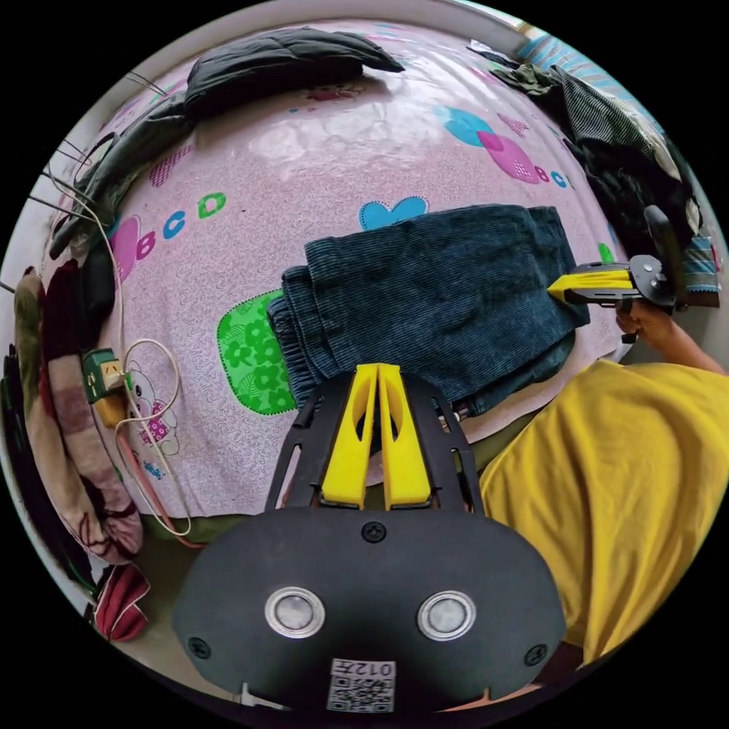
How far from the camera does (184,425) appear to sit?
0.198 metres

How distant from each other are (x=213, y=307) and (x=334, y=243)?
149 mm

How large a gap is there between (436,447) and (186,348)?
0.854 feet

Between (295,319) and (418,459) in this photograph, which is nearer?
(418,459)

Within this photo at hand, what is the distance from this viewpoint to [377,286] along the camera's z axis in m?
0.166

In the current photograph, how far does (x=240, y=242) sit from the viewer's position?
0.606ft

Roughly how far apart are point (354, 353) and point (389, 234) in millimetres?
110

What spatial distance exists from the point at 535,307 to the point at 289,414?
310 millimetres

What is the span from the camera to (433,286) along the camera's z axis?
17.8cm

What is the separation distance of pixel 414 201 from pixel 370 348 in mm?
191

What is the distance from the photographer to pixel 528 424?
242 mm

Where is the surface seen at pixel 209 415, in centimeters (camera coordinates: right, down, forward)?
(-17.9, 5.0, 19.8)

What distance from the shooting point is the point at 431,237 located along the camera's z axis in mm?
173

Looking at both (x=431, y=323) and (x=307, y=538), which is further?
(x=431, y=323)

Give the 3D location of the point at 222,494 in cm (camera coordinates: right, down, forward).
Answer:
(-19.0, 16.1, 21.3)

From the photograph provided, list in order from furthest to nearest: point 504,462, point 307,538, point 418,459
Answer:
point 504,462 → point 418,459 → point 307,538

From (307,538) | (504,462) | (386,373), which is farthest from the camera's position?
(504,462)

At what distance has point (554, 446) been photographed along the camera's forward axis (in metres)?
0.180

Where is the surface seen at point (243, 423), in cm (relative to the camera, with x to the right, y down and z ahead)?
(-13.5, 5.6, 20.4)

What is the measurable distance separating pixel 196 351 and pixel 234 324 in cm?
5.7

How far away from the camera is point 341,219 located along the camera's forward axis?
0.643 ft

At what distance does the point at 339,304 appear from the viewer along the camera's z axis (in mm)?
156

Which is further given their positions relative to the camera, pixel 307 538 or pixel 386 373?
pixel 386 373
